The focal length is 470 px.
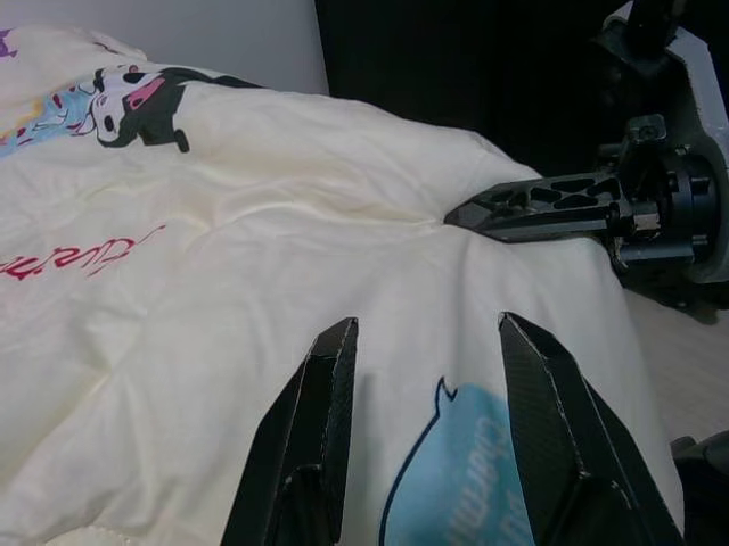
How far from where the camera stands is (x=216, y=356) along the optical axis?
0.154 metres

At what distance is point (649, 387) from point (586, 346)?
0.028 metres

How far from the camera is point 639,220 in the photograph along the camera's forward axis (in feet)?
0.604

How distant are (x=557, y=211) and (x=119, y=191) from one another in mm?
285

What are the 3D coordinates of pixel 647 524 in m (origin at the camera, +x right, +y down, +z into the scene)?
(0.037, 0.033, 0.061)

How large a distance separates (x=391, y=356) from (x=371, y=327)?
14mm

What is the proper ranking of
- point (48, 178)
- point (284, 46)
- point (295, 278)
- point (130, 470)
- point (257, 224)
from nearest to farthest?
point (130, 470) < point (295, 278) < point (257, 224) < point (48, 178) < point (284, 46)

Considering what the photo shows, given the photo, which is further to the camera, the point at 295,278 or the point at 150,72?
the point at 150,72

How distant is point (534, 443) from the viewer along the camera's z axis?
85mm

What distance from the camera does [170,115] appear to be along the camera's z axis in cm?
35.5

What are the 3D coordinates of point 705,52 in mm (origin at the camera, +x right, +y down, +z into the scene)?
(140, -94, 193)

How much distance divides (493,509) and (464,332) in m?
0.057

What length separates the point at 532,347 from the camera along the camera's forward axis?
0.299 ft

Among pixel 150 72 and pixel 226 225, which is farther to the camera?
pixel 150 72

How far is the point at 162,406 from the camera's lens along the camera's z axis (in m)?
0.142

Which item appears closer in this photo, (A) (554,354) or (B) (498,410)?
(A) (554,354)

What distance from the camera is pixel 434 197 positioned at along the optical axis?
218 millimetres

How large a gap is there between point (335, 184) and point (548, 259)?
10.9 cm

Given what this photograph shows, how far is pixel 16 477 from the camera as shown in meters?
0.128

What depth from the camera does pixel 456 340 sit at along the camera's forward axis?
0.526 ft

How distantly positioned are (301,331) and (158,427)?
53 millimetres

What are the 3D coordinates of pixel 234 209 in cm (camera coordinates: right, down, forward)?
(-7.2, -3.5, 24.6)

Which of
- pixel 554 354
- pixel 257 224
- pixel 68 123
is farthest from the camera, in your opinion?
pixel 68 123
